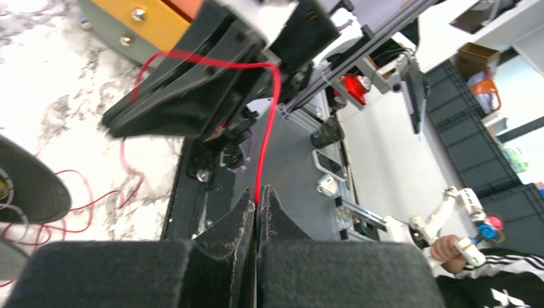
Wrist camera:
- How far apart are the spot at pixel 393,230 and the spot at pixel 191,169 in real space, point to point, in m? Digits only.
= 0.769
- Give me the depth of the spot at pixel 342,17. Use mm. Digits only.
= 474
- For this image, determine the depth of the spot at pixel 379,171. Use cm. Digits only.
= 264.7
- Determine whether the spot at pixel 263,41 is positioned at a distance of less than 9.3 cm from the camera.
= no
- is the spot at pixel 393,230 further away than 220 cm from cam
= no
